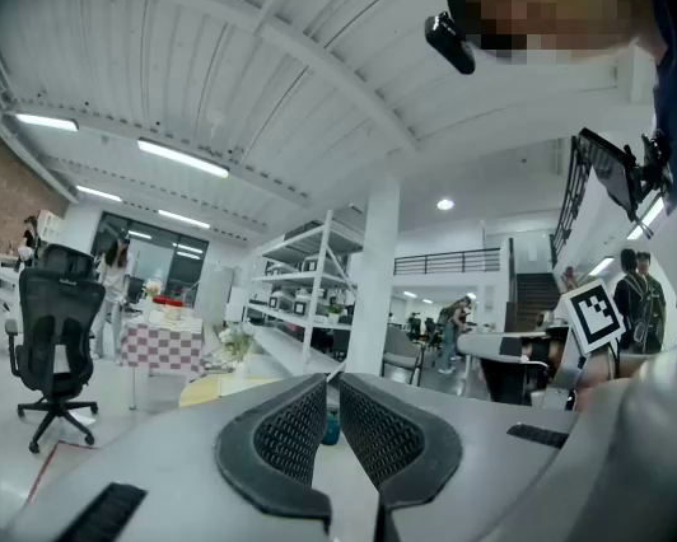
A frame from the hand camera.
| the spot at (247, 125) depth estimate | 1.7 m. |
| the spot at (393, 148) depth estimate | 1.9 m. |
| the spot at (173, 317) depth estimate | 1.5 m. |
| the spot at (199, 313) depth estimate | 4.5 m. |
| the spot at (157, 359) depth estimate | 1.1 m. |
